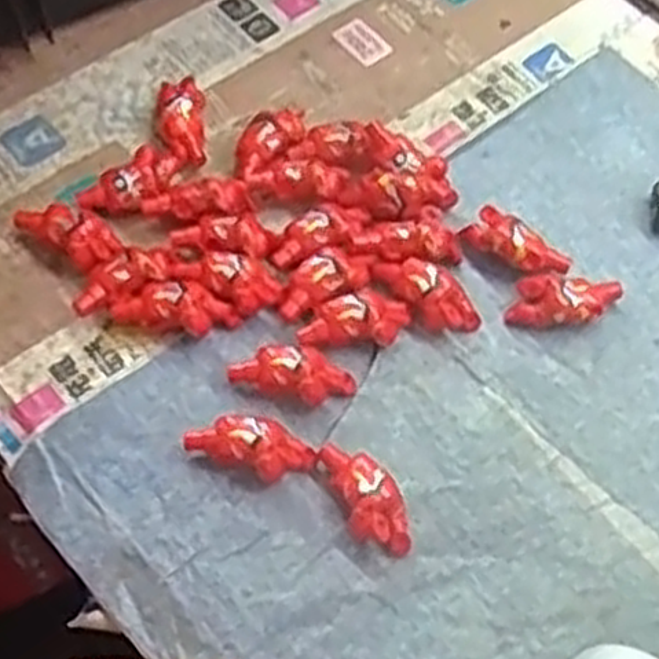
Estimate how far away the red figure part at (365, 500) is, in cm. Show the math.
Opposite edges: (336, 445), (391, 556)
Real span: about 4.1 cm
Span in pixels = sqrt((391 - 336)^2 + (556 - 445)^2) = 124 px
Focal length: about 1060 px
Distance from the camera = focal length * real span / span in pixels = 1060 * 4.1 / 124 = 35.0 cm
